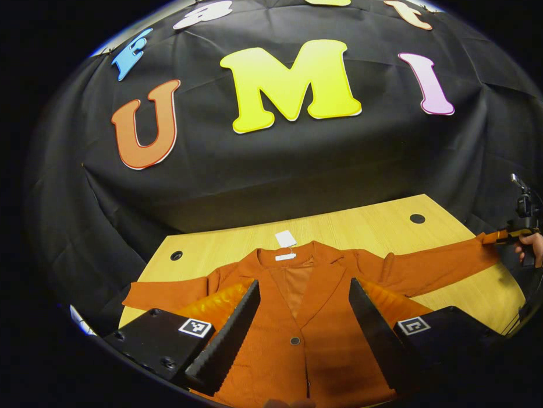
1. Would you say the point at (201, 193) is behind the point at (252, 133), depth-wise, from the camera's view?
Yes
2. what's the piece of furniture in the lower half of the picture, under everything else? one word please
table
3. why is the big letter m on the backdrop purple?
it's not purple, it's yellow
4. How much distance separates the camera from the wooden table near (366, 228)?
48.4 cm
5. what's the real distance the point at (252, 133) to the point at (390, 135)
38.9 cm
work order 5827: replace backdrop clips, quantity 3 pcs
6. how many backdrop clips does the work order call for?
it calls for 3 pcs.
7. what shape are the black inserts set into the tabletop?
they're round.
